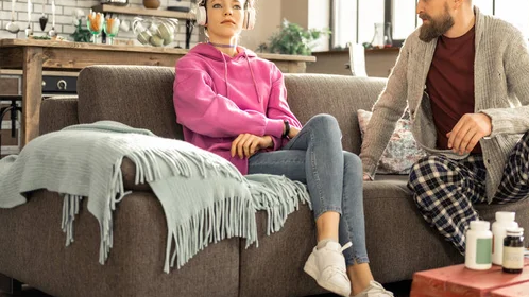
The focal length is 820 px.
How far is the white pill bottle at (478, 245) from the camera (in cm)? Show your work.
Endpoints: (479, 220), (478, 270)
Actual size ≈ 10.6 cm
Size in pixels = √((479 - 478)² + (270 - 220)²) = 50 px
Distance = focal length · actual size / size in pixels = 820 · 10.6 / 50 = 173.8 cm
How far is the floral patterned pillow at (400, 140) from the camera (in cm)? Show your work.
Endpoints: (358, 109), (406, 174)
Actual size ≈ 31.5 cm
Size in pixels = √((406 - 358)² + (174 - 109)²) = 81 px
Distance = focal length · actual size / size in pixels = 820 · 31.5 / 81 = 318.9 cm
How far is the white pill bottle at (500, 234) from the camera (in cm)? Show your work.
Endpoints: (510, 211), (493, 264)
Actual size ≈ 11.8 cm
Size in pixels = √((510 - 493)² + (264 - 211)²) = 56 px
Distance = focal length · actual size / size in pixels = 820 · 11.8 / 56 = 172.8 cm
